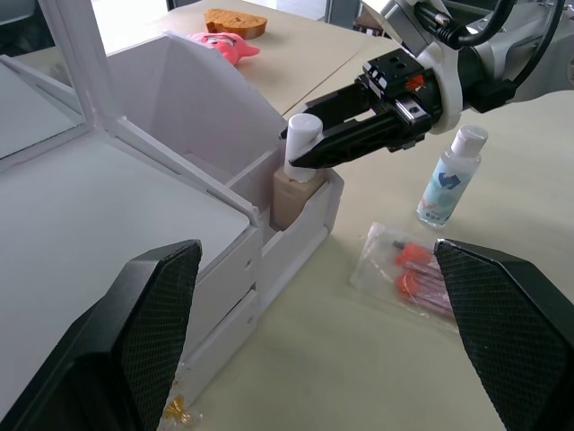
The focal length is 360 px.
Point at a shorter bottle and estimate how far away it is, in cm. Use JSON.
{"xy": [459, 162], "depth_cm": 29.6}
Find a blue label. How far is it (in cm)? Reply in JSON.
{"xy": [447, 184], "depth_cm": 31.2}
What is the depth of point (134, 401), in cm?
6.2
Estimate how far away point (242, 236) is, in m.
0.17
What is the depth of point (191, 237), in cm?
16.8
